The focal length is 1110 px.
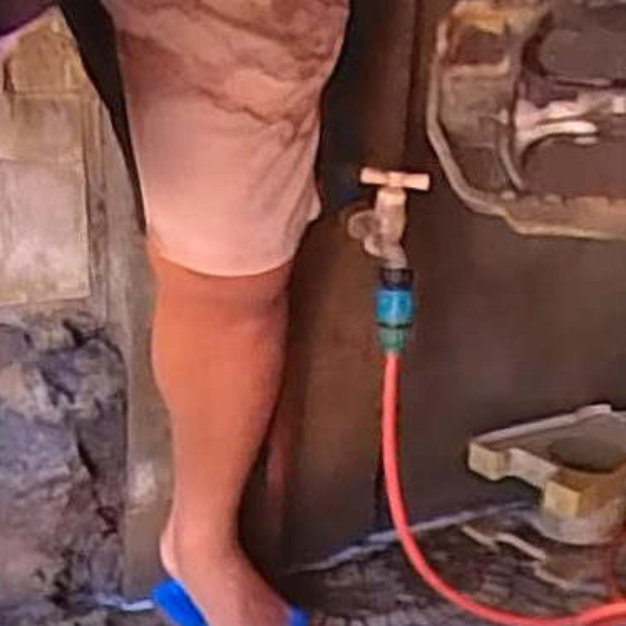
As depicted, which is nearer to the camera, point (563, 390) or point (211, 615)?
point (211, 615)

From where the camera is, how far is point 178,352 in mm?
910

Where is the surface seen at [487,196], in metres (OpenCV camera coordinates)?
(0.056, -0.037, 0.363)

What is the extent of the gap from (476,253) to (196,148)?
679mm

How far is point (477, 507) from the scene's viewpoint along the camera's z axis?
1371 mm

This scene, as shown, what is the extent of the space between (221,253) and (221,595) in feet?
1.378

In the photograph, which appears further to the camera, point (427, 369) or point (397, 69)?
point (427, 369)

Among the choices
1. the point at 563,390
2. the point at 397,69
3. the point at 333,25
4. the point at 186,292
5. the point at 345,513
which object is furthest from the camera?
the point at 563,390

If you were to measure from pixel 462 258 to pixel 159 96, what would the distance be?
68.0 cm

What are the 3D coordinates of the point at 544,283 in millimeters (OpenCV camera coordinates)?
(285, -35, 1391)

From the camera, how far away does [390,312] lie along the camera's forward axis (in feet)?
3.260

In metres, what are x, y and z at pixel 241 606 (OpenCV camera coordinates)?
(-0.067, 0.276, 1.027)

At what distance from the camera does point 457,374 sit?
1326mm

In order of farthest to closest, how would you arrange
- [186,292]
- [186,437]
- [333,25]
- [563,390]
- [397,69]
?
1. [563,390]
2. [397,69]
3. [186,437]
4. [186,292]
5. [333,25]

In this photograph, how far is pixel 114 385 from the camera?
42.26 inches

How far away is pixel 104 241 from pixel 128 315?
7.9 centimetres

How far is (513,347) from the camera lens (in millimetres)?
1372

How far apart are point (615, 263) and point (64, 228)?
72.4cm

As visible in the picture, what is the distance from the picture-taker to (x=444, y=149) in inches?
14.51

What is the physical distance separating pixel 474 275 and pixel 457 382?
12.8 cm

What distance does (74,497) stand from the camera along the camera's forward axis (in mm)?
1057

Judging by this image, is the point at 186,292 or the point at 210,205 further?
the point at 186,292

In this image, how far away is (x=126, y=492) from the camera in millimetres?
1113
